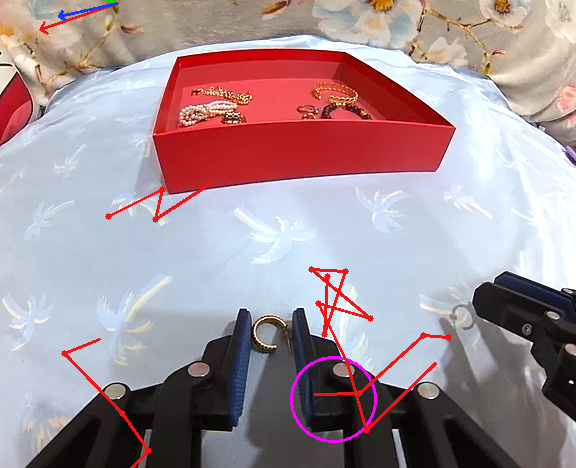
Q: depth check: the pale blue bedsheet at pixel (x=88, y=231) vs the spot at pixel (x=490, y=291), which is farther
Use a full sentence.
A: Of the pale blue bedsheet at pixel (x=88, y=231) and the spot at pixel (x=490, y=291), the more distant from the viewpoint is the pale blue bedsheet at pixel (x=88, y=231).
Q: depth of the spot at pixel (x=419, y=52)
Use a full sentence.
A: The range from the camera to the spot at pixel (x=419, y=52) is 47.0 centimetres.
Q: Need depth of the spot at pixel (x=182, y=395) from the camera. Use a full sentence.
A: In this image, the depth of the spot at pixel (x=182, y=395) is roughly 5.8 centimetres.
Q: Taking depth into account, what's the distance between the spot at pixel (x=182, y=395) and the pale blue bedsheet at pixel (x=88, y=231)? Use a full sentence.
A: The estimated distance from the pale blue bedsheet at pixel (x=88, y=231) to the spot at pixel (x=182, y=395) is 15.3 centimetres.
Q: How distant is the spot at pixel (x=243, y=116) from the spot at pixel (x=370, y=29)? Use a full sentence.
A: As the crow flies, the spot at pixel (x=370, y=29) to the spot at pixel (x=243, y=116) is 41.0 centimetres.
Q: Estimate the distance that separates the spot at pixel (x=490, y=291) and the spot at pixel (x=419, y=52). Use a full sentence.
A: As the crow flies, the spot at pixel (x=490, y=291) to the spot at pixel (x=419, y=52) is 59.3 centimetres.
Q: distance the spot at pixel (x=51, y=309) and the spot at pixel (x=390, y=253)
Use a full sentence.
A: The spot at pixel (x=51, y=309) and the spot at pixel (x=390, y=253) sit about 20.9 centimetres from each other.
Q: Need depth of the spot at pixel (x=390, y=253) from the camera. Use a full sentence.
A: By my estimate, the spot at pixel (x=390, y=253) is 16.5 centimetres from the camera.
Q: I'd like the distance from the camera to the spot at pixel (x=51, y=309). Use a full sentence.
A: The spot at pixel (x=51, y=309) appears at a camera distance of 11.4 centimetres.
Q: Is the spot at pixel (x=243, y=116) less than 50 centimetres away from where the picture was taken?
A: yes
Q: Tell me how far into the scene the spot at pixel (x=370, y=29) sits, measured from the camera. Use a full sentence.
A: Along the camera's viewing axis, the spot at pixel (x=370, y=29) is 42.5 centimetres out.
